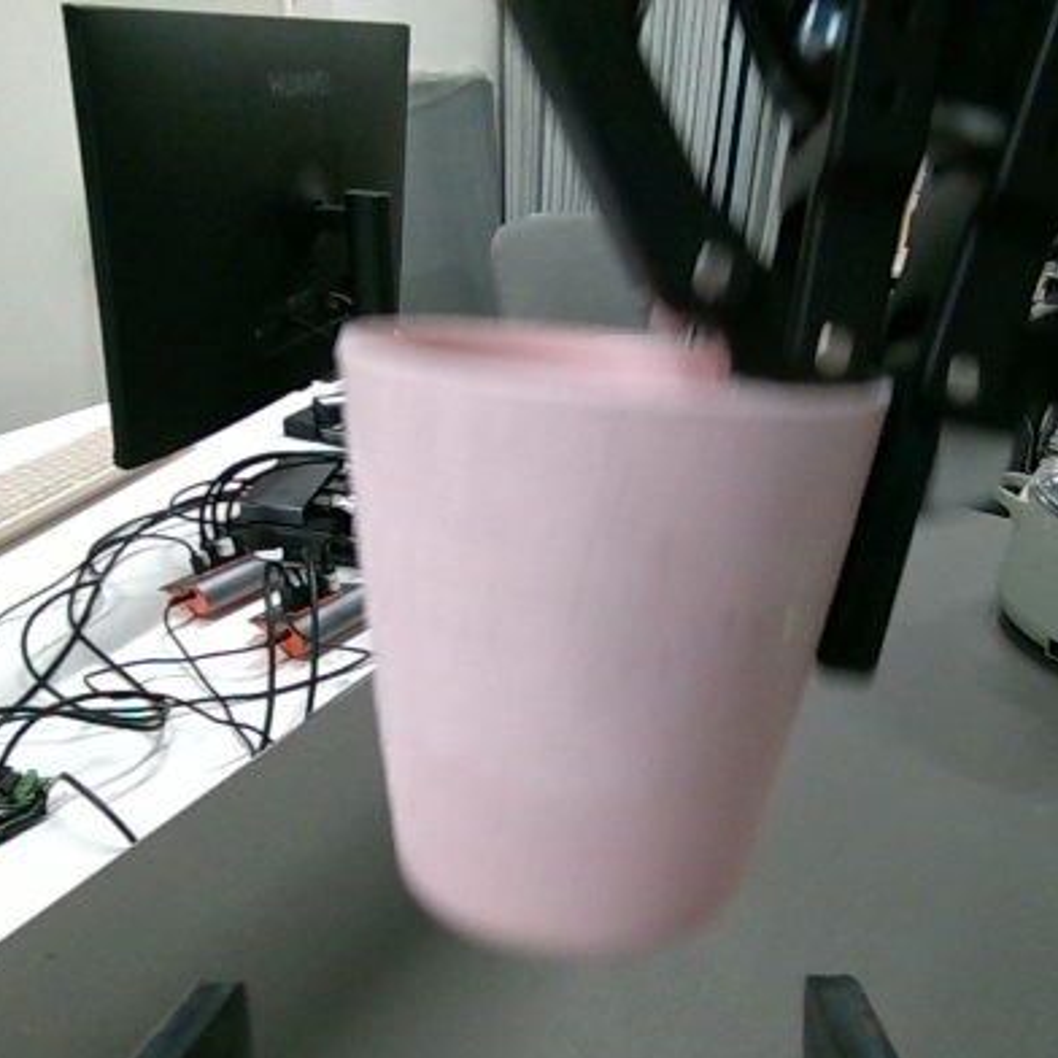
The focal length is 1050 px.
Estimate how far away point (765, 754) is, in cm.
15.9
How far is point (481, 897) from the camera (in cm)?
16.0
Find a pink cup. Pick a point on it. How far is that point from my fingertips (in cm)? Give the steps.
Where the fingertips would meet: at (531, 1054), depth ≈ 16.4 cm
Pink cup: at (603, 519), depth ≈ 13.1 cm
Ahead = object depth - fingertip depth = 13.1 - 16.4 = -3.3 cm
Right of the fingertips ≈ 1.1 cm
Down from the fingertips ≈ -8.0 cm
Straight-line distance = √(ahead² + right² + down²) = √((-3.3)² + 1.1² + (-8.0)²) = 8.7 cm
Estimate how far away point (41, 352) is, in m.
2.37
